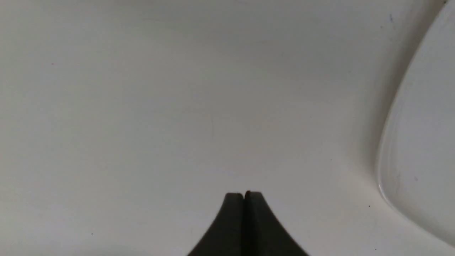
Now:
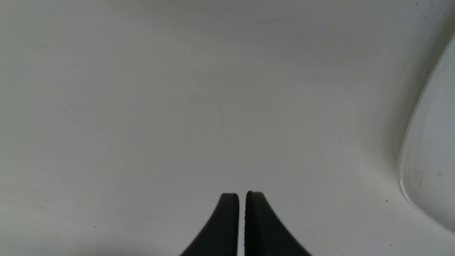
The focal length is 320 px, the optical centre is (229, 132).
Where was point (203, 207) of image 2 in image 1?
[197, 214]
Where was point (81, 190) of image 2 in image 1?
[82, 200]
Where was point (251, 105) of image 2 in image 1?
[240, 118]
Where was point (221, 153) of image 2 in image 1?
[213, 162]
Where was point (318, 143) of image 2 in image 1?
[302, 151]
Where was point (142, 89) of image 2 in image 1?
[139, 104]
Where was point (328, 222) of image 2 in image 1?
[316, 227]
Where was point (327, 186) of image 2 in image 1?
[313, 192]
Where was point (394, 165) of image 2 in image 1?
[372, 171]
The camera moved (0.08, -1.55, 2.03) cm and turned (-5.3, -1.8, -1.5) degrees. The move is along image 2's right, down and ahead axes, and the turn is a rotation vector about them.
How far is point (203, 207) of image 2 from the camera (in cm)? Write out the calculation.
Match in image 1: (197, 214)
Lens distortion: small
Without the rotation = (197, 214) rotated by (5.3, 1.8, 1.5) degrees = (206, 182)
Shift in y = 182 - 207 = -25 px
Pixels from centre = 182 - 132 = 50 px
Depth = (focal length · move down - pixels from centre · move ahead) / shift = (320 · (-1.55) - 50 · 2.03) / (-25) = (-496 - 101.5) / (-25) = -597.5 / (-25) = 23.9 cm
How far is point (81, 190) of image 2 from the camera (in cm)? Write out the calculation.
Match in image 1: (82, 200)
Lens distortion: small
Without the rotation = (82, 200) rotated by (5.3, 1.8, 1.5) degrees = (95, 165)
Shift in y = 165 - 190 = -25 px
Pixels from centre = 165 - 132 = 33 px
Depth = (focal length · move down - pixels from centre · move ahead) / shift = (320 · (-1.55) - 33 · 2.03) / (-25) = (-496 - 66.99) / (-25) = -562.99 / (-25) = 22.5 cm
